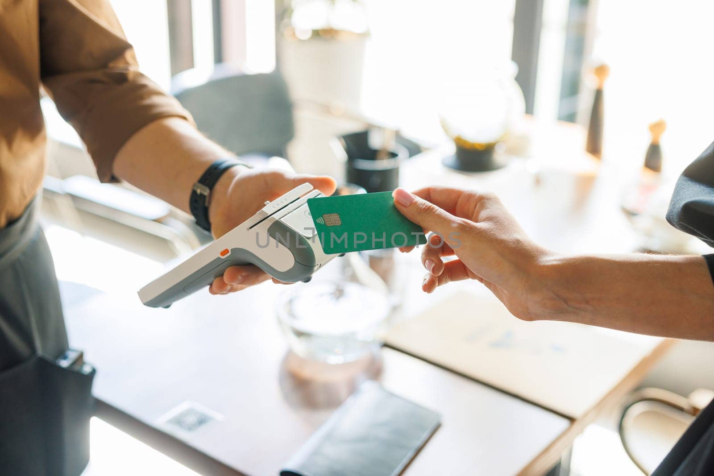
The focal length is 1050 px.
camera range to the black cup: 130.2 centimetres
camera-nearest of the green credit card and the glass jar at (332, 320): The green credit card
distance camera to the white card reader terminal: 87.1 centimetres
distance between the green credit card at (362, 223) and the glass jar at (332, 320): 20.3 centimetres
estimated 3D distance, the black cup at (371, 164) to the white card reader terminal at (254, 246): 45.4 centimetres
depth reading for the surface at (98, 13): 101.6 centimetres
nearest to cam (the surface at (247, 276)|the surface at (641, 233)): The surface at (247, 276)
